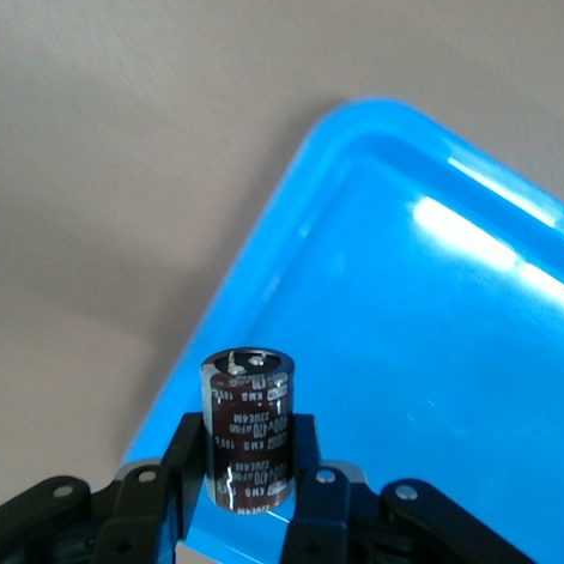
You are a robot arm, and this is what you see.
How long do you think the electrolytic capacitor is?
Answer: 5.2 centimeters.
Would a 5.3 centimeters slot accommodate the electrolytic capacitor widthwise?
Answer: Yes.
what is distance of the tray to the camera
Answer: 26.2 centimeters.
